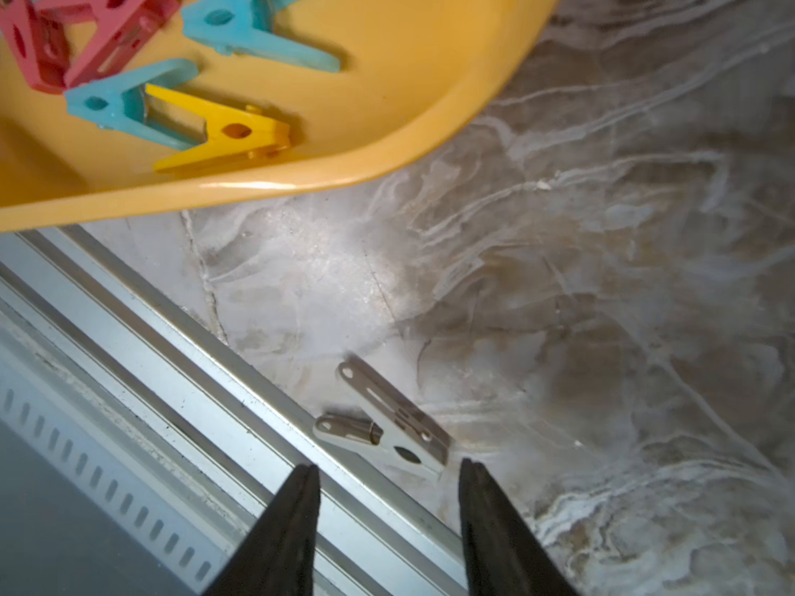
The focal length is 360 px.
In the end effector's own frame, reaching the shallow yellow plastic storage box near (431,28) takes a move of 12 mm to the right, 104 mm up and 77 mm forward.
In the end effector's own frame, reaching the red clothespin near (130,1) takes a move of 93 mm to the left, 113 mm up and 90 mm forward.
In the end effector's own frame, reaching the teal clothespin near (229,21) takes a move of 56 mm to the left, 106 mm up and 81 mm forward.
